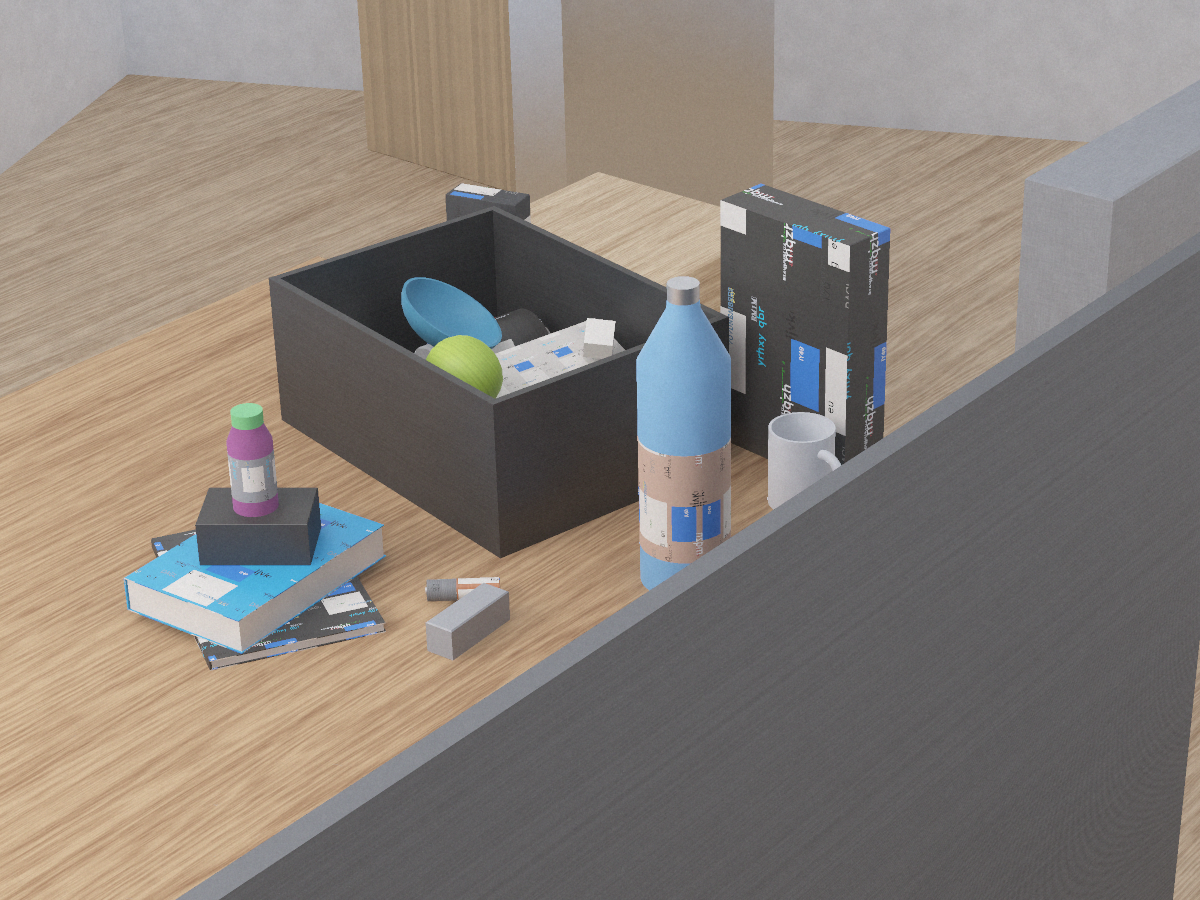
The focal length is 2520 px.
Please tell me whether the bottle located at column 682, row 437 or pixel column 399, row 327 is farther from the camera. Reply in plain English.
For the bottle located at column 682, row 437 versus pixel column 399, row 327, the deeper object is pixel column 399, row 327.

Please tell me whether pixel column 619, row 256 or the mug located at column 798, row 454 is farther from the camera. Reply in plain English.
For pixel column 619, row 256 versus the mug located at column 798, row 454, the deeper object is pixel column 619, row 256.

Tell me the distance between the bottle located at column 682, row 437 and the mug located at column 798, row 454. (Unit: meters) Reply in plain English.
A string stretched from the bottle located at column 682, row 437 to the mug located at column 798, row 454 would measure 0.22 m.

Tell me the distance from the viewpoint to pixel column 1075, row 822. (Unit: meters) Reply in plain English.
The distance between the lens and pixel column 1075, row 822 is 2.40 m.

Which sits further from the lens, pixel column 187, row 524 or pixel column 1050, row 465? Reply in plain English.
Checking pixel column 1050, row 465 against pixel column 187, row 524, the farther from the camera turns out to be pixel column 187, row 524.

